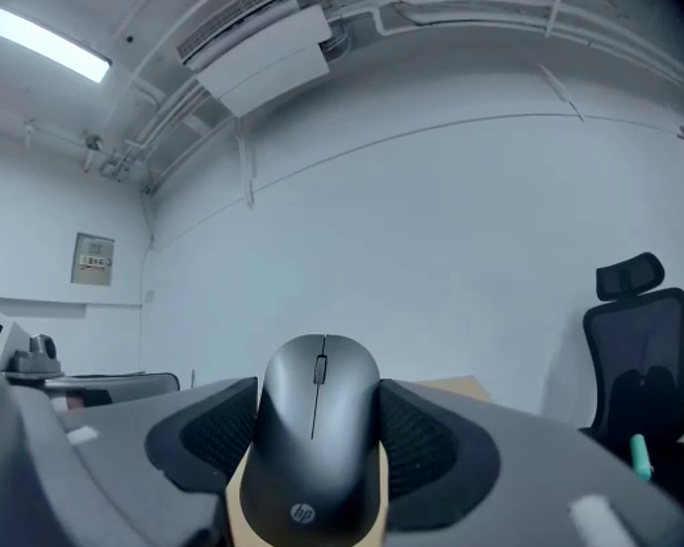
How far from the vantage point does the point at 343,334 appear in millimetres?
977

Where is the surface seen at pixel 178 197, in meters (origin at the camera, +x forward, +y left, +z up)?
(1.633, 1.685, 0.824)

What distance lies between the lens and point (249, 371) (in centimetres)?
111.0

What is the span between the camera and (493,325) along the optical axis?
78.6 centimetres

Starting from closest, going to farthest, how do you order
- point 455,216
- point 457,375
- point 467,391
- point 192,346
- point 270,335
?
point 467,391
point 457,375
point 455,216
point 270,335
point 192,346

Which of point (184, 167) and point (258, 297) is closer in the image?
point (258, 297)

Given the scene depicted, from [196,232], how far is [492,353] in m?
2.184

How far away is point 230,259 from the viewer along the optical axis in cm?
127.9

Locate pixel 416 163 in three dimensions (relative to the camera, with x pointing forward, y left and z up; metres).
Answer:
(1.006, -0.413, 0.601)

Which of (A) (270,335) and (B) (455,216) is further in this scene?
(A) (270,335)

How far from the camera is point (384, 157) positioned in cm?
106.5

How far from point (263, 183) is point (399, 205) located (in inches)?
37.06

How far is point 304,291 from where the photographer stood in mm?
1077

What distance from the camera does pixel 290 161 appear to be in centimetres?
125.9

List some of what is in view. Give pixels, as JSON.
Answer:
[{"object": "computer mouse", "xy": [317, 447]}]

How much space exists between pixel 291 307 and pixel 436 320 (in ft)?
2.467

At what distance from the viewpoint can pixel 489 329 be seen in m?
0.789

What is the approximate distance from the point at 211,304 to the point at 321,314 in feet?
2.943
